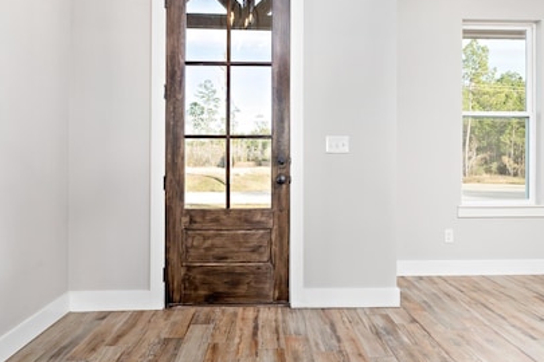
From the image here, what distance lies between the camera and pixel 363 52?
317cm

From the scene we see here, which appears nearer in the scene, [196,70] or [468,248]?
[196,70]

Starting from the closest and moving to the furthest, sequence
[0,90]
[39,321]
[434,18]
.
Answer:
[0,90]
[39,321]
[434,18]

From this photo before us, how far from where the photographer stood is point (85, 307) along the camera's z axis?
10.4 feet

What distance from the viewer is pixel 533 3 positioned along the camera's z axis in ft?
13.4

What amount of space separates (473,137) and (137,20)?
3158 mm

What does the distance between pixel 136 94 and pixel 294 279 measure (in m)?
1.71

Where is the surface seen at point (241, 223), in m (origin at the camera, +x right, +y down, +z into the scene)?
(-0.22, 0.30, 3.22)

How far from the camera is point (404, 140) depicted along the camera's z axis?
4095 mm

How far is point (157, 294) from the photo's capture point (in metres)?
3.18

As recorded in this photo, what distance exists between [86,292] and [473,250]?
3296 mm

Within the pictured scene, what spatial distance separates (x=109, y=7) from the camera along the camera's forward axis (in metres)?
3.14

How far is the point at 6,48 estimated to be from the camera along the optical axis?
92.5 inches

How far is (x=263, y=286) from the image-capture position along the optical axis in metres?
3.22

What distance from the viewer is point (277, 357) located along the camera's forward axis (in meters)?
2.37

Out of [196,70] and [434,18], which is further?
[434,18]

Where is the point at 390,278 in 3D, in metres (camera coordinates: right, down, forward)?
(0.85, 0.70, 3.21)

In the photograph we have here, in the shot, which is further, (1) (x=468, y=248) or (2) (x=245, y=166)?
(1) (x=468, y=248)

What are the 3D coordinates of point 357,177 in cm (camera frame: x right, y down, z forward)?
(62, -3, 320)

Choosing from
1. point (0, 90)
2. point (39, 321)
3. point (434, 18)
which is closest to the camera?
point (0, 90)

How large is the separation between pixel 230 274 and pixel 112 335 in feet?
2.83

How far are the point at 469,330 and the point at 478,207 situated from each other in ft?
5.57

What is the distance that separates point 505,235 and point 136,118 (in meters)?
3.42
